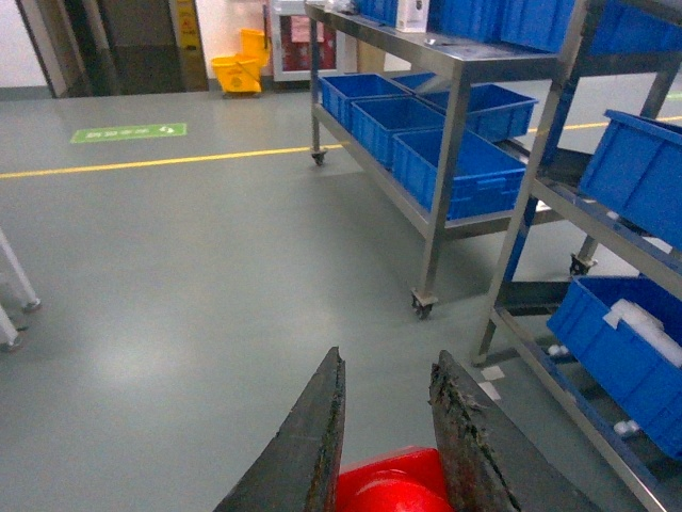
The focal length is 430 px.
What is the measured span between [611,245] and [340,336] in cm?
90.3

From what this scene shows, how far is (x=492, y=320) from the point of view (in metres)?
1.245

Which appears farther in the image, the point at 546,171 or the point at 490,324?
the point at 490,324

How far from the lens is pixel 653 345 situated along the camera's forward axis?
3.045 feet

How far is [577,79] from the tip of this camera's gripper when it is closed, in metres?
1.003

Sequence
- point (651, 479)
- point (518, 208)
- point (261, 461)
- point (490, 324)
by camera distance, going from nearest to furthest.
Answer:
point (261, 461) → point (651, 479) → point (518, 208) → point (490, 324)

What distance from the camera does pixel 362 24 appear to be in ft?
5.362

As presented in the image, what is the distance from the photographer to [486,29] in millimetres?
1378

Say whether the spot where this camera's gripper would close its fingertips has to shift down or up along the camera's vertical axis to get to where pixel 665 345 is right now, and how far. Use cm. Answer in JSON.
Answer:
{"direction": "down", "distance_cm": 14.8}

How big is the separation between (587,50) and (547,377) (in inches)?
29.19

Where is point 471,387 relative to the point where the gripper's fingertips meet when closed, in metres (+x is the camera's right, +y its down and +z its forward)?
(0.016, 0.001, -0.017)

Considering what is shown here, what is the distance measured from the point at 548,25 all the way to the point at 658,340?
34.92 inches

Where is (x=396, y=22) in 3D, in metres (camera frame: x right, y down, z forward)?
(0.185, -0.914, 1.589)

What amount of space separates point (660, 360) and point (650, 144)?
45.0 centimetres

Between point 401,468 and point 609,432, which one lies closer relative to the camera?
point 401,468

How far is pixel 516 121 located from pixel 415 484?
86.30 inches

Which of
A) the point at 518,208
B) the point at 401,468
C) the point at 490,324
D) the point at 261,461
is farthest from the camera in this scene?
the point at 490,324

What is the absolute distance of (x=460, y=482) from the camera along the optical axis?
0.081 m

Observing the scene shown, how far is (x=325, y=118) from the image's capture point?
7.454 feet

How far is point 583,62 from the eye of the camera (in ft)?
2.851

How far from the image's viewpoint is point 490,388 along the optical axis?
134.0cm

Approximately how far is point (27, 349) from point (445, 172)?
4.826 feet

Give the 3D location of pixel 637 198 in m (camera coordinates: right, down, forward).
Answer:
(0.569, -0.133, 0.830)

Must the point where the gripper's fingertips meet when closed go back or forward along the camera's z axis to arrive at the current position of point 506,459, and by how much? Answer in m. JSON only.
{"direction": "back", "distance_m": 0.034}

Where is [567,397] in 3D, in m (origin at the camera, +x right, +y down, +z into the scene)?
(0.521, 0.311, 1.006)

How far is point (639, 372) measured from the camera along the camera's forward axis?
3.089 feet

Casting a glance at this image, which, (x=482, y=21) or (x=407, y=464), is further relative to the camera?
(x=482, y=21)
